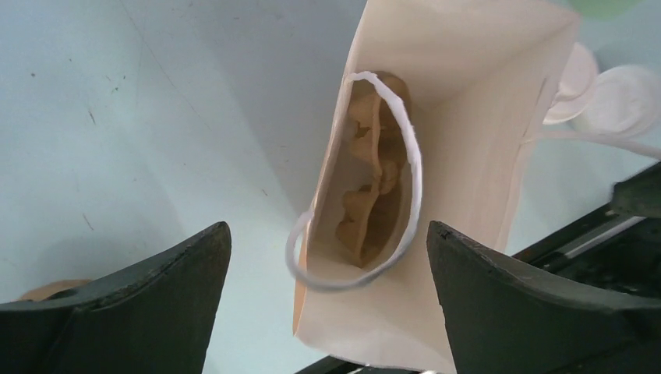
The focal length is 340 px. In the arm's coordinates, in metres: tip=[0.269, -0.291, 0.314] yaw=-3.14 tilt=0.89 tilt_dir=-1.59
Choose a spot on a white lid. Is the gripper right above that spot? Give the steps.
White lid: at (572, 97)
Spot straight below the gripper: (324, 203)
Gap right in the picture ≈ 0.251 m
Gap up in the picture ≈ 0.111 m
Picture right, in the arm's axes = (cos(yaw), sin(yaw)) = (cos(-3.14), sin(-3.14)) = (-1.000, -0.002)
Picture up, in the arm's axes = (-sin(yaw), cos(yaw)) = (0.002, -1.000)
Move = gap right × picture right + gap up × picture up = 0.251 × (-1.000, -0.002) + 0.111 × (0.002, -1.000) = (-0.251, -0.112) m
New position = tip + move = (0.269, -0.291) + (-0.251, -0.112) = (0.018, -0.403) m
Length of the move = √((-0.251)² + (-0.112)²) = 0.275 m
Lined up (within 0.02 m)? 0.275 ≥ 0.02, so no
